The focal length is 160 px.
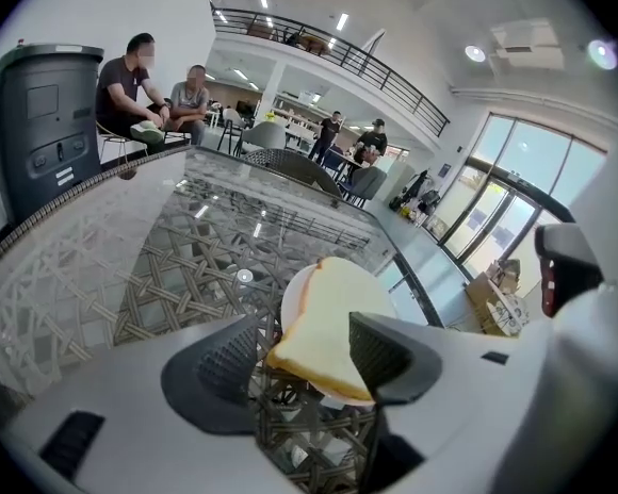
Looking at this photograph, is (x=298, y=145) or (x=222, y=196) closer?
(x=222, y=196)

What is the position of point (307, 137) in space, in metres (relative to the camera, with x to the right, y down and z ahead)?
(-0.019, -2.992, 3.856)

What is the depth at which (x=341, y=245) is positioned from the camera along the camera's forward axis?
301mm

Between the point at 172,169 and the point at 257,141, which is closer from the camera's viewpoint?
the point at 172,169

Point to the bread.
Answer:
(326, 323)

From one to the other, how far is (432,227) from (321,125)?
164.25 inches

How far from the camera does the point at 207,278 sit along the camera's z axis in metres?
0.143

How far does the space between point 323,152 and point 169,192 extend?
414.6 centimetres

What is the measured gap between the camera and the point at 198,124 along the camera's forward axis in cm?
125.8

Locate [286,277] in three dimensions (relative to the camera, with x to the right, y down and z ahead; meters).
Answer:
(-0.028, 0.037, 0.192)

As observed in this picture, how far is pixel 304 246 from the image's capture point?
253 mm

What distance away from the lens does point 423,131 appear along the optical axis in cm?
348.6

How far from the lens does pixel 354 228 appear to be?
38.4 centimetres

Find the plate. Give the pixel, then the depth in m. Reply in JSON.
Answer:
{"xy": [293, 287], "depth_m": 0.152}

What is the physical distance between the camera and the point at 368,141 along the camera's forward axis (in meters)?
2.557

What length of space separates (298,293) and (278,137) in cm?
168.2

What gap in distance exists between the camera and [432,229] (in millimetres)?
4107

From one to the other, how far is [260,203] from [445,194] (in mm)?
5534
